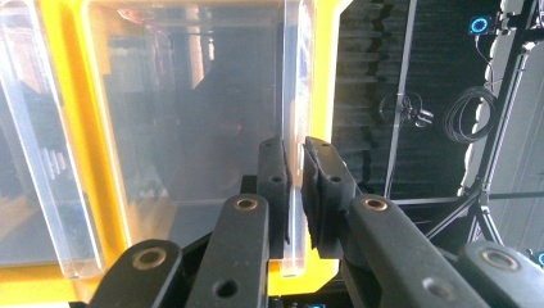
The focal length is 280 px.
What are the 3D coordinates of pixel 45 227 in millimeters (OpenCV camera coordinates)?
(-108, 35, 132)

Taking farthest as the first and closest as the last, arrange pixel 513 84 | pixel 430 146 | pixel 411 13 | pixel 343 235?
pixel 430 146
pixel 411 13
pixel 513 84
pixel 343 235

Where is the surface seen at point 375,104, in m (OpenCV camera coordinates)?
(0.759, -0.359, 2.035)

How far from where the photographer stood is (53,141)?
4.29 inches

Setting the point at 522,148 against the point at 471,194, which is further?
the point at 522,148

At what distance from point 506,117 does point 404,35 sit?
3.328ft

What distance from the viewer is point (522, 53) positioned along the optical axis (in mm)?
1097

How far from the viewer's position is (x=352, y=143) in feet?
6.930

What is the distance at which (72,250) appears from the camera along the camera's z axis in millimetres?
123

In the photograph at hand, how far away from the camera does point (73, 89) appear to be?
10.6 centimetres

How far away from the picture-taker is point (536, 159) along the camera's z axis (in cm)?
224.8

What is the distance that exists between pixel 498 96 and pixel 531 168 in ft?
5.359

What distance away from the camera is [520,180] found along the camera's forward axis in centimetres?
229.3

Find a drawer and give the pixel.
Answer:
[193,109]

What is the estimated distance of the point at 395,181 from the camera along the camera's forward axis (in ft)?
7.356

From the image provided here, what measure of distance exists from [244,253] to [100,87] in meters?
0.097

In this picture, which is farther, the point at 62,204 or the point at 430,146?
the point at 430,146

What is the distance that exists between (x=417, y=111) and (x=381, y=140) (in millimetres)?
320
